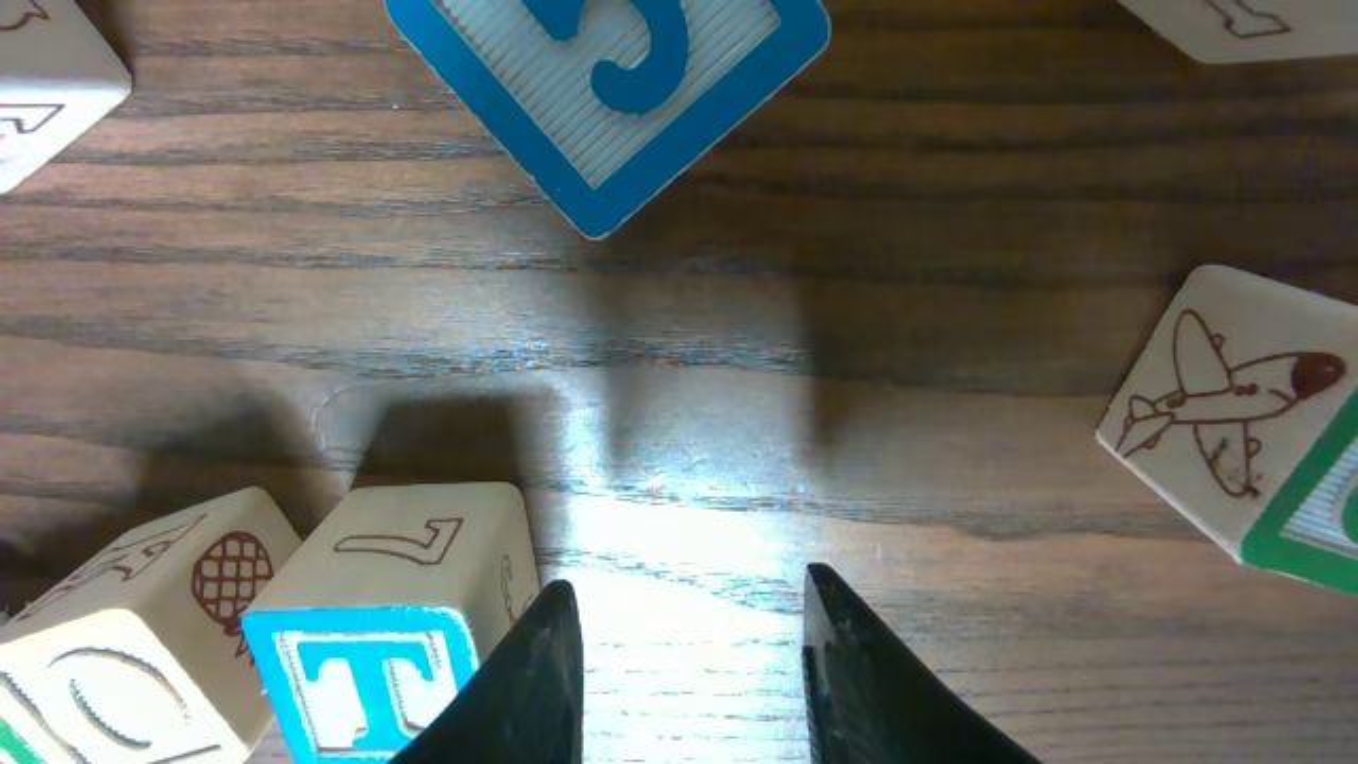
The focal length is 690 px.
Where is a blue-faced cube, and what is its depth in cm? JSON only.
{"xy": [607, 77], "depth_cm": 6.2}
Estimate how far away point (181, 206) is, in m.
0.098
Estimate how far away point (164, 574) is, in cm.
9.6
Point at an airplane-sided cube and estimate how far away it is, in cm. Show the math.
Pixel: (1242, 433)
Edge pixels: (1217, 543), (1293, 286)
Span in the image = sqrt((1293 - 1217)**2 + (543 - 286)**2) = 268 px
True span ~ 3.2 cm
Distance from the camera = focal length * true span / span in the image = 690 * 3.2 / 268 = 8.2 cm
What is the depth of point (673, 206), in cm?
9.6
